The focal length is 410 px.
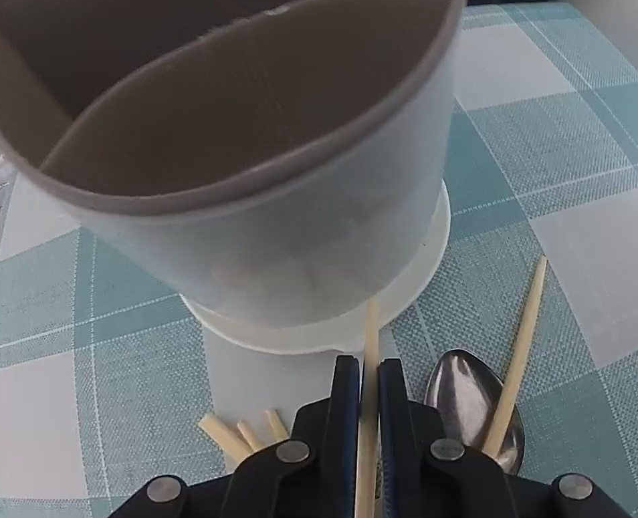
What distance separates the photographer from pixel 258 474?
0.07 metres

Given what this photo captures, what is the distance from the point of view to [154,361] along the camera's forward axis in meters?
0.18

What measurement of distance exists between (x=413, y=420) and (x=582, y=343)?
0.343ft

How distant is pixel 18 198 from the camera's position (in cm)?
24.5

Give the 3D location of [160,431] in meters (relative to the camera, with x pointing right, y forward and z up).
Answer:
(-0.072, 0.162, -0.075)

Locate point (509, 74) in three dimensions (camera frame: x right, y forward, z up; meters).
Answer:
(0.115, 0.218, 0.116)

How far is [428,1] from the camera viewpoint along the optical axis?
0.08m

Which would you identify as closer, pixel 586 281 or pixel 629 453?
pixel 629 453

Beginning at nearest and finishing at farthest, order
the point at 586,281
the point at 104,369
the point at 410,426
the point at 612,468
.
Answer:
1. the point at 410,426
2. the point at 612,468
3. the point at 586,281
4. the point at 104,369

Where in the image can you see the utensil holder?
(219, 83)

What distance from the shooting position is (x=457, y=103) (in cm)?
21.3

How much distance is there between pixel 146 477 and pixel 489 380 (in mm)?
150

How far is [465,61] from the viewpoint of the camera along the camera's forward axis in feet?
0.75

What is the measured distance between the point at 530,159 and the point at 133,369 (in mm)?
223

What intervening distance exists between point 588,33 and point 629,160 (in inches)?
5.11

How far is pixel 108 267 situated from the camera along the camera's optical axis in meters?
0.20

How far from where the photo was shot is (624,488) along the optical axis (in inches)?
4.49

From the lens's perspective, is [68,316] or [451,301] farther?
[68,316]
